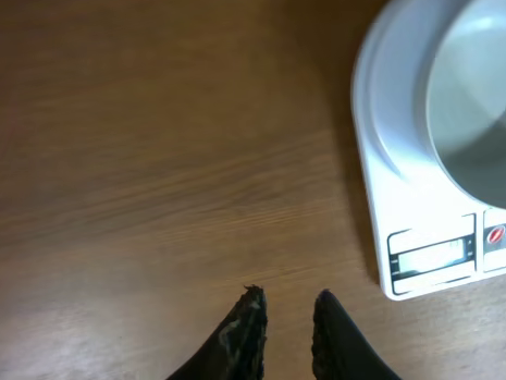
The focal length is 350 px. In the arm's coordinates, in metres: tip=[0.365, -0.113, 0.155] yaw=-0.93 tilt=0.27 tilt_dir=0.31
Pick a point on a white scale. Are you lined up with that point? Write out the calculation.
White scale: at (452, 242)
Spot straight below the gripper: (275, 185)
Gap right in the image ≈ 0.132 m
Gap up in the image ≈ -0.041 m
Image right, in the arm's axes = (cos(yaw), sin(yaw)) = (cos(-0.93), sin(-0.93)) = (0.598, -0.802)
Image up, in the arm's axes = (-sin(yaw), cos(yaw)) = (0.802, 0.598)
Move = gap right × image right + gap up × image up = 0.132 × (0.598, -0.802) + (-0.041) × (0.802, 0.598) = (0.046, -0.130) m
Goal = tip + move = (0.365, -0.113) + (0.046, -0.130) = (0.411, -0.243) m
Distance to move = √(0.046² + (-0.130)²) = 0.138 m
Lined up (within 0.02 m)? 0.138 ≥ 0.02, so no
